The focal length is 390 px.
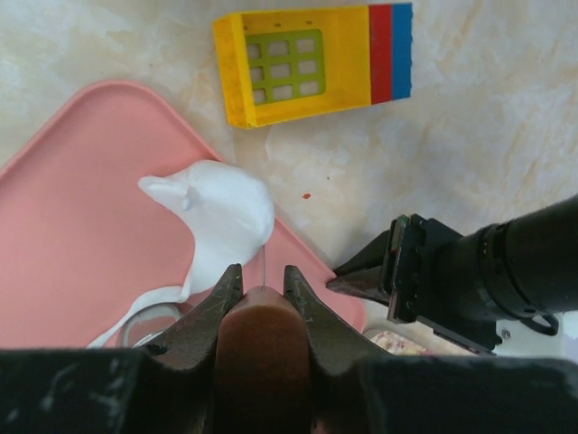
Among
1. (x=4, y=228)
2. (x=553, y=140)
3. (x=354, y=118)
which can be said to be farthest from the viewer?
(x=553, y=140)

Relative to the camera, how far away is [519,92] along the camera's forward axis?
1.311 feet

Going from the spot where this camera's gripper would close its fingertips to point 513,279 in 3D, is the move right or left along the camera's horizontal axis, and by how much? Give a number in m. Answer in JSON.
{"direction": "right", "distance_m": 0.132}

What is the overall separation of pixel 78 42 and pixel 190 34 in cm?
6.4

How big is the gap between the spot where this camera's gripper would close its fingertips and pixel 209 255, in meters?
0.139

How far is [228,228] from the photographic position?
0.272 metres

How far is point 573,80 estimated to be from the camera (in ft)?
1.428

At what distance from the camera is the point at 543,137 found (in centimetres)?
44.1

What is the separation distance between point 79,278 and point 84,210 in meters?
0.046

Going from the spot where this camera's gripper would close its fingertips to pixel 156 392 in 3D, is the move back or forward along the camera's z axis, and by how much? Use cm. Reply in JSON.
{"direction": "back", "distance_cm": 10.8}

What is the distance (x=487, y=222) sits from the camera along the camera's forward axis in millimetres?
439

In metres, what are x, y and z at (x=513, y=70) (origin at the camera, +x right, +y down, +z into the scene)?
(0.218, -0.143, 0.385)

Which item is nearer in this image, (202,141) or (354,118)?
(202,141)

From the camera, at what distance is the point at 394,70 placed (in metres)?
0.277

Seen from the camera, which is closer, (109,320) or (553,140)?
(109,320)

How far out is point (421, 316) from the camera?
0.251 m

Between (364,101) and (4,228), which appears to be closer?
(4,228)

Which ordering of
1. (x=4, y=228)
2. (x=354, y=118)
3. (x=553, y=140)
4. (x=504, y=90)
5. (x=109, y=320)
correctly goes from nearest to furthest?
(x=4, y=228)
(x=109, y=320)
(x=354, y=118)
(x=504, y=90)
(x=553, y=140)

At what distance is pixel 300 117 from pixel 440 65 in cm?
16.4

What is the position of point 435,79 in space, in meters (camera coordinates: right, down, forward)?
(0.127, -0.119, 0.341)

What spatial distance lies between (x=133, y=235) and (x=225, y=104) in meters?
0.107

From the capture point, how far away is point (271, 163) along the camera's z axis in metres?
0.290

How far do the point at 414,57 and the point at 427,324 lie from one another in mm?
211

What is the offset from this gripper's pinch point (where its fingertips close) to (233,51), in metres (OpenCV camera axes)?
(-0.023, -0.117, 0.074)

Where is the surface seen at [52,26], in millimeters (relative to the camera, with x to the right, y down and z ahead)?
(-127, -102, 204)

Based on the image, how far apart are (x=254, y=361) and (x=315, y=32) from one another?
0.254m

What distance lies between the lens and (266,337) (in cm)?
7.7
